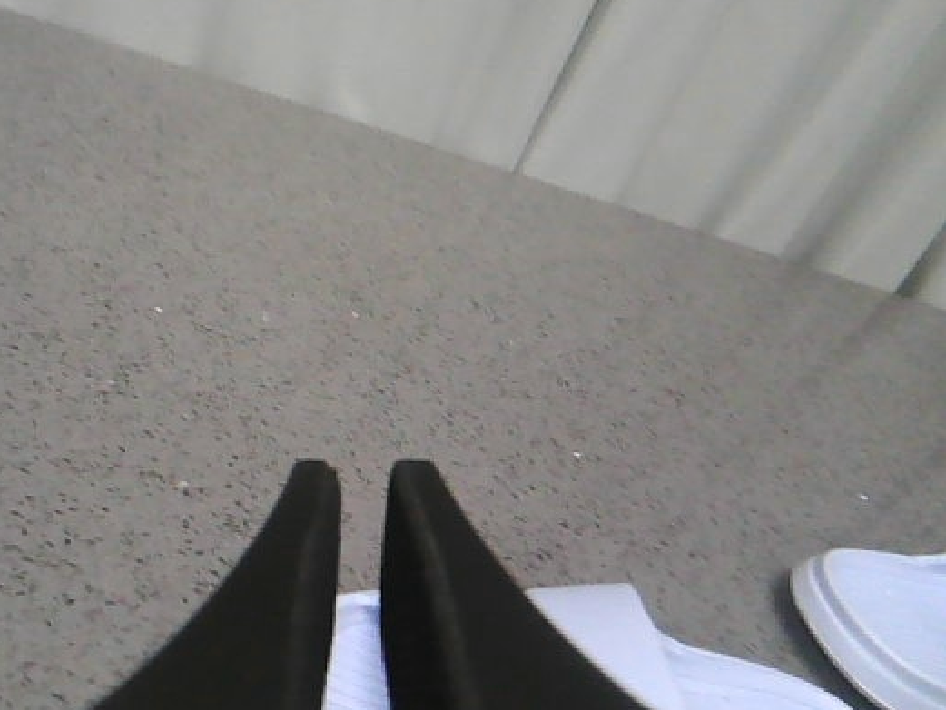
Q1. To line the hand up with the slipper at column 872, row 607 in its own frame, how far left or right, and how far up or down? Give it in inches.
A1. 8.4 in right; 7.5 in down

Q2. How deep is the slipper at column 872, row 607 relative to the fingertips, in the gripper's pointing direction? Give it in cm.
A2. 20.3 cm

